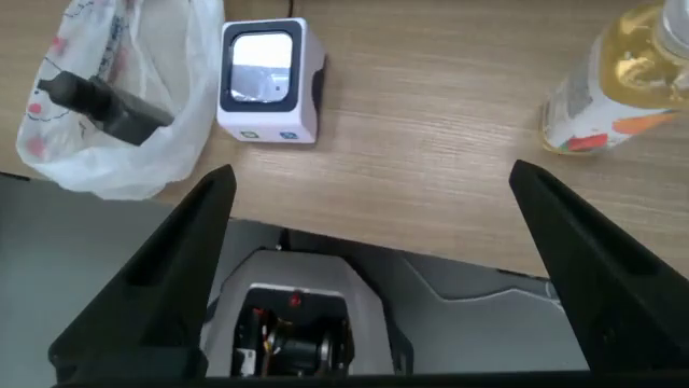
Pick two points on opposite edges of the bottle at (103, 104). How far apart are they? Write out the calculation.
Physical size ≈ 3.8 cm
Edge pixels: (94, 123), (112, 87)
Size in the image = √((112 − 94)² + (123 − 87)²) = 40 px
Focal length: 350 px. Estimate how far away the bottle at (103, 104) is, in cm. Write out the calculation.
Depth = focal length × physical size / size in the image = 350 × 3.8 / 40 = 33.2 cm
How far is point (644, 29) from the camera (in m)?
0.196
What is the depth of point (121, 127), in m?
0.338
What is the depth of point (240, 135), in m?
0.383
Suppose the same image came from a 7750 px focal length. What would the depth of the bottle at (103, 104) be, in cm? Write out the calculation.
Depth = focal length × physical size / size in the image = 7750 × 3.8 / 40 = 736.2 cm
